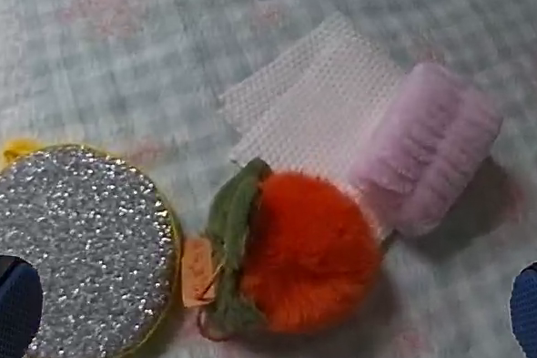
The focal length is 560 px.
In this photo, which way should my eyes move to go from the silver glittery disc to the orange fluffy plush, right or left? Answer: Right
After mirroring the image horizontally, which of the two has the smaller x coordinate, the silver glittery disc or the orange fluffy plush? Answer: The orange fluffy plush
